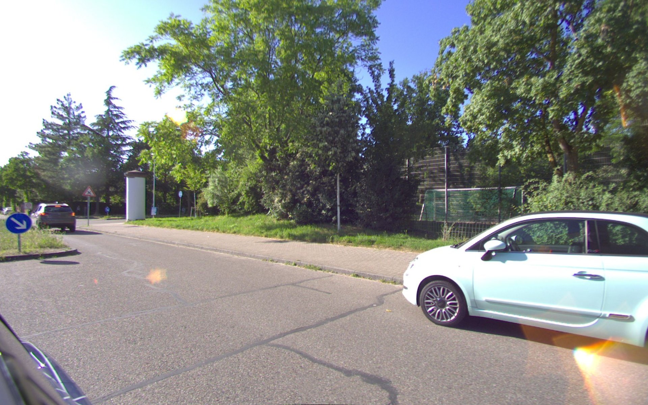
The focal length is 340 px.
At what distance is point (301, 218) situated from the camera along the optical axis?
50.3ft

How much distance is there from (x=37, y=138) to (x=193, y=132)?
48644mm

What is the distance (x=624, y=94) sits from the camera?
579 cm

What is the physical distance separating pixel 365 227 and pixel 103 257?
9.25 m

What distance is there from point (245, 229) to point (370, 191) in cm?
723

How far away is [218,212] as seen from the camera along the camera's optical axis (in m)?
24.0

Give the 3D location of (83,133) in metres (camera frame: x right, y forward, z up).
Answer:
(-39.95, 57.10, 11.27)

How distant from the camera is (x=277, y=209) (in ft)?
58.5

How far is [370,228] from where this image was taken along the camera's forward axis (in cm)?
1378

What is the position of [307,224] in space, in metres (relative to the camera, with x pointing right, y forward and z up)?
(-0.51, 15.63, -1.03)

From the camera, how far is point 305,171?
15.6 meters

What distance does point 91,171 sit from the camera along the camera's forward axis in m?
48.4

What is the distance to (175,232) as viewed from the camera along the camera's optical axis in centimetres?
1940

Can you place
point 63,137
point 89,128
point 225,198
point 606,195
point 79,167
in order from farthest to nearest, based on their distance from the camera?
point 89,128 → point 63,137 → point 79,167 → point 225,198 → point 606,195

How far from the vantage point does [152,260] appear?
9.86 m

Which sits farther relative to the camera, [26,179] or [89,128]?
[89,128]

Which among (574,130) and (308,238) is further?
(308,238)

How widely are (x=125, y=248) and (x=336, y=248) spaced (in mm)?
8159

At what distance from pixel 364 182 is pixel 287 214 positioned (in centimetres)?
451

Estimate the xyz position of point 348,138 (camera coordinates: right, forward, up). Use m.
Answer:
(1.30, 15.01, 2.74)

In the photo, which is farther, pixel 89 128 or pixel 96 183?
pixel 89 128

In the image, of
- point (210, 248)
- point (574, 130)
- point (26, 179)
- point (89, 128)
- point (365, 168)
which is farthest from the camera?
point (89, 128)

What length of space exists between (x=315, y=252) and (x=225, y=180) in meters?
13.8
